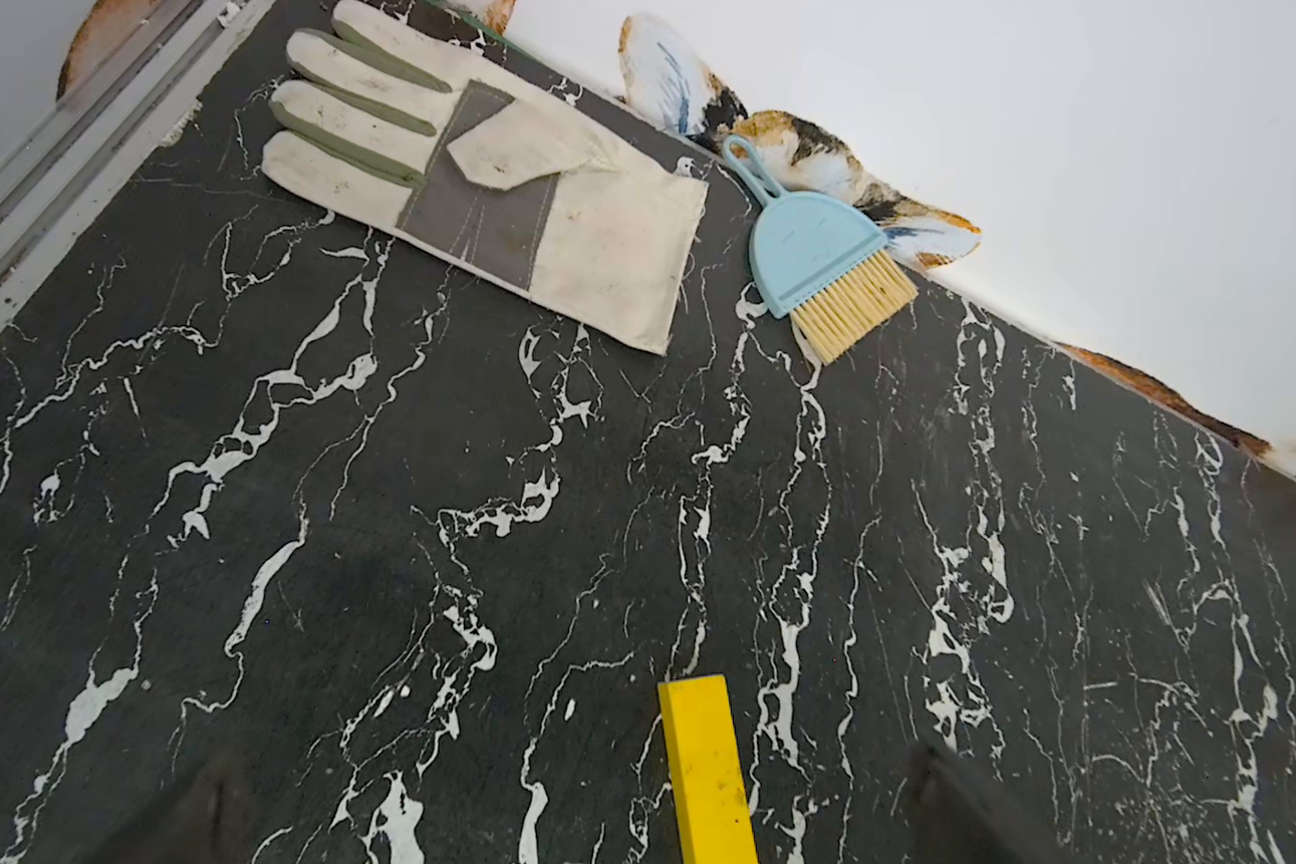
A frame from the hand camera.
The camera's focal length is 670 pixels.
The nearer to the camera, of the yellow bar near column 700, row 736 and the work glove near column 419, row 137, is the yellow bar.
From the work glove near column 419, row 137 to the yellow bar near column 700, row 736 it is 0.329 metres.
